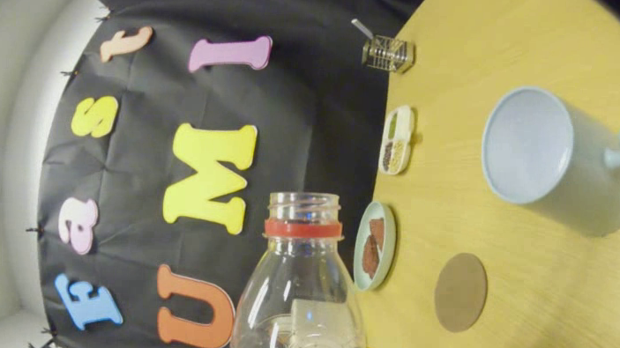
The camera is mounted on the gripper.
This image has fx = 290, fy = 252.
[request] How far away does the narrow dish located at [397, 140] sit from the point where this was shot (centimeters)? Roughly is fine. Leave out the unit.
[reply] 57
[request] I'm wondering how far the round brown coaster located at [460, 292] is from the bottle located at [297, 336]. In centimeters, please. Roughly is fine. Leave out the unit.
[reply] 24
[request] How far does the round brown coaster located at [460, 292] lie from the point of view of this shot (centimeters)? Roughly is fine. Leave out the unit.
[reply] 25
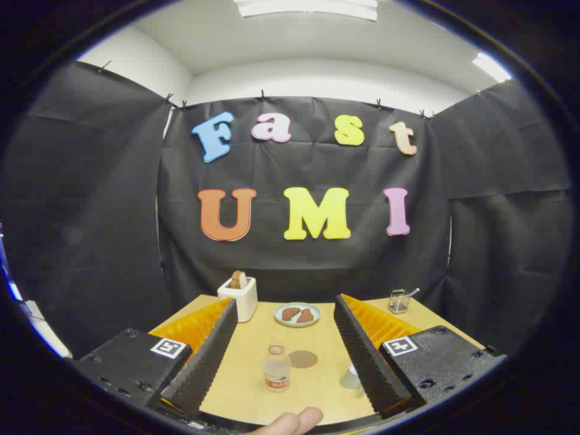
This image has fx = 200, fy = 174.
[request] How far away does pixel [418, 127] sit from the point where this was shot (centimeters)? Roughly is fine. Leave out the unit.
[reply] 107
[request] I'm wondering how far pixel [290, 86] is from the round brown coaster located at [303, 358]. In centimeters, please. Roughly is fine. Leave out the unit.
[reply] 170
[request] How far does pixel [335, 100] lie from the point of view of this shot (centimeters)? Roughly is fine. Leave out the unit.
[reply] 109
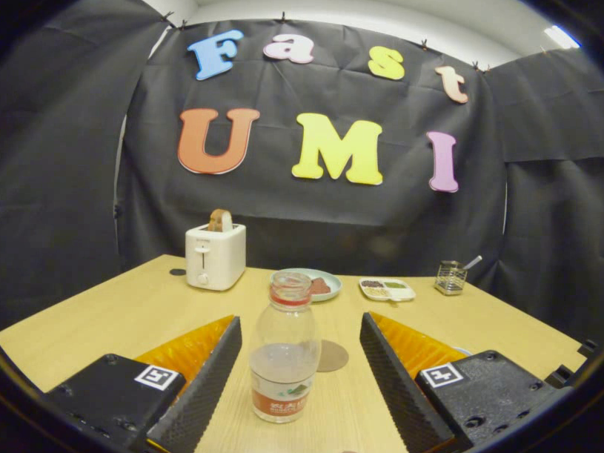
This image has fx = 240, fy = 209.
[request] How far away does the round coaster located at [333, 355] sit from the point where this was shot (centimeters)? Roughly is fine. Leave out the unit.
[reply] 32
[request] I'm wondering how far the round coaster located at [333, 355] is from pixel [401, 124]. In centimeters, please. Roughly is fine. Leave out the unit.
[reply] 98
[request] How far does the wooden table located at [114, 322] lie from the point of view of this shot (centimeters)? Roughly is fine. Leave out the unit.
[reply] 30
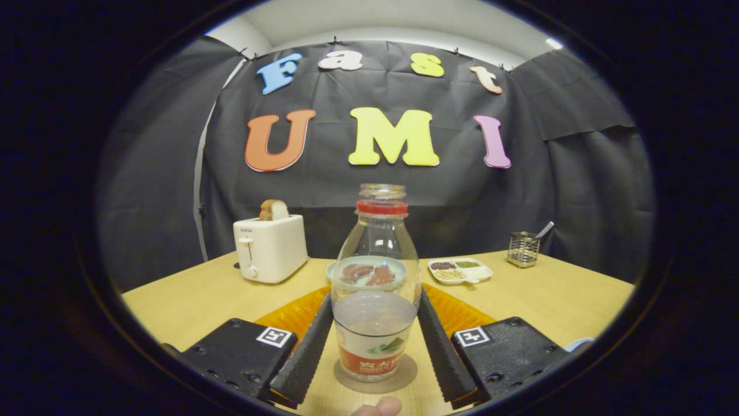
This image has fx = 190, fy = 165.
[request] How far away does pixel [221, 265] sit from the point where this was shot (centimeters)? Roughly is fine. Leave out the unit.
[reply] 43
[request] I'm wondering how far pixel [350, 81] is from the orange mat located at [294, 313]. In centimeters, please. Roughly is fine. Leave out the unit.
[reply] 97
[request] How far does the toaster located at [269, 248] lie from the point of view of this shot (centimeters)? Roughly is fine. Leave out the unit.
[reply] 36
